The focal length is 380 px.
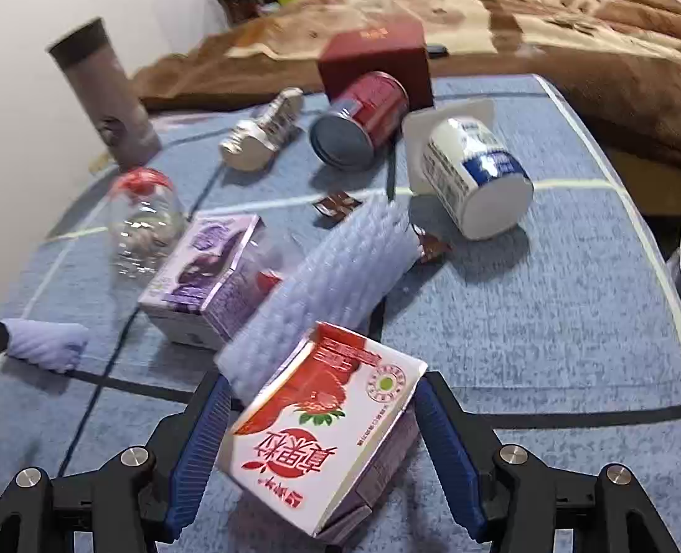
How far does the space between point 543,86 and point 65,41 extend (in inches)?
19.85

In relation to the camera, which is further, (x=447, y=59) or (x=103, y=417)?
(x=447, y=59)

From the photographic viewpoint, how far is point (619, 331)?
0.469ft

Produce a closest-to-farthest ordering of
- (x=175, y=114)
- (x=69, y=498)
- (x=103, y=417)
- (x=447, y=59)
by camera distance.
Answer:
1. (x=69, y=498)
2. (x=103, y=417)
3. (x=447, y=59)
4. (x=175, y=114)

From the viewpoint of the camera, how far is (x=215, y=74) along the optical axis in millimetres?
665

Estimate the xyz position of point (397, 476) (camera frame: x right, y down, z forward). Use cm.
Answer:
(2.3, 7.6, 13.1)

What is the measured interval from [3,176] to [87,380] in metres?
1.125

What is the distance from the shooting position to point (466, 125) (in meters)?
0.192

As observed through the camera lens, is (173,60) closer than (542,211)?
No

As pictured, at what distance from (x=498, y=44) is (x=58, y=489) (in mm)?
808

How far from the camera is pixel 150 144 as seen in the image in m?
0.408

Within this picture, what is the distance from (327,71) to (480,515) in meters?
0.341

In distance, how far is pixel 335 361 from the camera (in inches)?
5.37

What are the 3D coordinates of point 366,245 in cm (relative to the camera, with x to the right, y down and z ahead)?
(1.1, -1.4, 16.9)

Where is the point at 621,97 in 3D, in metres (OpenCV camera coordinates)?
(0.428, -0.271, 0.416)

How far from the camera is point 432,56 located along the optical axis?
22.79 inches

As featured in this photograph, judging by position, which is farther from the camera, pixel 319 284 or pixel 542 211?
pixel 542 211

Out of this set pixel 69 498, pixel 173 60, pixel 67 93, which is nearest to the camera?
pixel 69 498

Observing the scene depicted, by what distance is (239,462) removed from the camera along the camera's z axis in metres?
0.113

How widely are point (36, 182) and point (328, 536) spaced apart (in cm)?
134.0

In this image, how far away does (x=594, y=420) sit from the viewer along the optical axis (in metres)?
0.123

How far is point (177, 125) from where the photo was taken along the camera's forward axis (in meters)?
0.571

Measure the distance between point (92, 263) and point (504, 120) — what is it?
376mm
